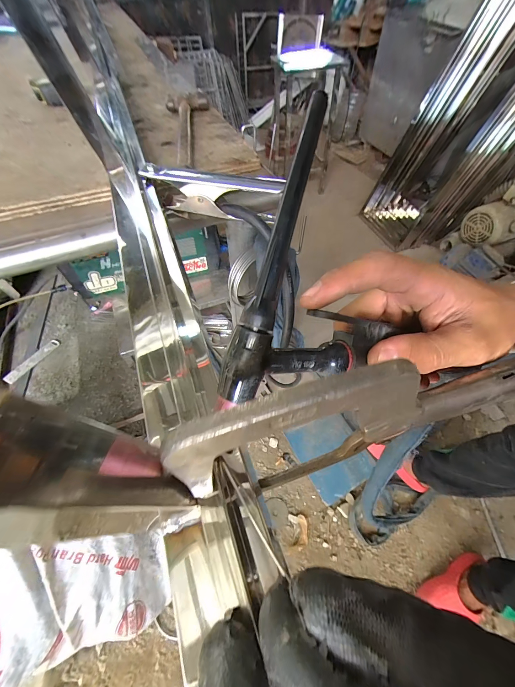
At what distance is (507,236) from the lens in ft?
4.079

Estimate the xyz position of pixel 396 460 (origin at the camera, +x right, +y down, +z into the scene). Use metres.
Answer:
(0.220, 0.186, 0.439)

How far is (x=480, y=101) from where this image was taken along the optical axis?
1435 mm

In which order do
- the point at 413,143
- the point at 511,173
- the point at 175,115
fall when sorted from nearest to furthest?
1. the point at 175,115
2. the point at 511,173
3. the point at 413,143

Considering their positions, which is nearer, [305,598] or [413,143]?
[305,598]

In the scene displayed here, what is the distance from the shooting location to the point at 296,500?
0.909 m

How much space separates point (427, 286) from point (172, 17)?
2677 mm

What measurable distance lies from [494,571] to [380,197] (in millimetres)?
1746

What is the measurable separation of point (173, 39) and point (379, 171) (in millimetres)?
1625

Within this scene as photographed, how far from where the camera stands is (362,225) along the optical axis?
1685 mm

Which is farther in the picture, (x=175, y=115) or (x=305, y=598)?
(x=175, y=115)

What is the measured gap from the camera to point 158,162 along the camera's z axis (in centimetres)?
40.8

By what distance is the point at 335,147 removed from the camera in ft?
6.967

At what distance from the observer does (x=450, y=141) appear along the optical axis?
1564 millimetres

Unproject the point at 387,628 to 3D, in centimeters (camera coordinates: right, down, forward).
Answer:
(3.9, 8.6, 8.3)

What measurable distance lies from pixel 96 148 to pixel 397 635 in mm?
459

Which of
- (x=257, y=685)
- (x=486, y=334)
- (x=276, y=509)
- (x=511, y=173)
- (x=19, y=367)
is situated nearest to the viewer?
(x=257, y=685)

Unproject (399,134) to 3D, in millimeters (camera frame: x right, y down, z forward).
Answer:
(979, -1440, 1911)

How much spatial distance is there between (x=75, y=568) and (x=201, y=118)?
92.2cm

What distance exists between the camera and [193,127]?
19.26 inches

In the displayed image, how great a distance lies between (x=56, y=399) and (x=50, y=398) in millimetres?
26

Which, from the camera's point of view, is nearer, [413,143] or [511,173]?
[511,173]

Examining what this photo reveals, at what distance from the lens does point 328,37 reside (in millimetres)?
1978
